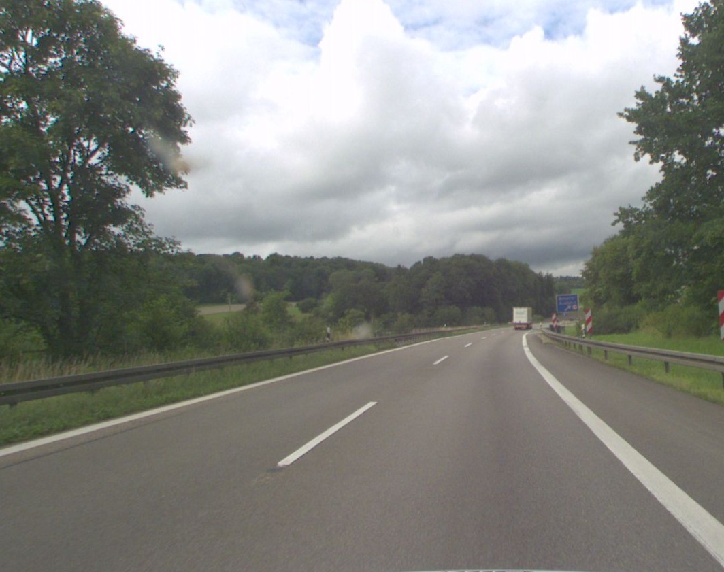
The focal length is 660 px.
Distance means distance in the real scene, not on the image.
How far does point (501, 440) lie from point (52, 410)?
7059mm

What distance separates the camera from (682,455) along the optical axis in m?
6.86

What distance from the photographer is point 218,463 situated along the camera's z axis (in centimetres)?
757

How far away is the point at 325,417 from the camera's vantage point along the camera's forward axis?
10.8 m

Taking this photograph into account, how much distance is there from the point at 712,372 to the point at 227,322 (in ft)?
73.8

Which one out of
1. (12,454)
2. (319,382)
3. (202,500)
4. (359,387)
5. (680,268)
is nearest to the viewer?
(202,500)

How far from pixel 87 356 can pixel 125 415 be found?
8.11 m

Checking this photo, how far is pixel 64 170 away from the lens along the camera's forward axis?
20548 mm

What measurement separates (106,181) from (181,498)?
52.9 feet

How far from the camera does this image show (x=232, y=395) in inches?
593

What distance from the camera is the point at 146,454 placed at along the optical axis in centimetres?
820

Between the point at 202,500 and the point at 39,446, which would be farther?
the point at 39,446

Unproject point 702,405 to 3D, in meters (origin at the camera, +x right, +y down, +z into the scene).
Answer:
(5.95, 2.04, 10.58)

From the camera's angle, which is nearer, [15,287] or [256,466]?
[256,466]

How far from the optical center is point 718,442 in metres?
7.45

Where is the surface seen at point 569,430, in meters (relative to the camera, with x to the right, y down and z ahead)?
(2.95, 2.01, 8.81)

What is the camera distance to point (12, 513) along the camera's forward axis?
233 inches

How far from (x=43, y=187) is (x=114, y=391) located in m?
9.81

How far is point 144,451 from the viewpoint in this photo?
28.1 feet

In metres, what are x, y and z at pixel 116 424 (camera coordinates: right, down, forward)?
(-3.75, 2.19, 11.17)

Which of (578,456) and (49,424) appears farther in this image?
(49,424)

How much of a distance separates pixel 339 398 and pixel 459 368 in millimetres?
9035

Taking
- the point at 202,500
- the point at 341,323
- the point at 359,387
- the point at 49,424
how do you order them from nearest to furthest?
the point at 202,500 < the point at 49,424 < the point at 359,387 < the point at 341,323
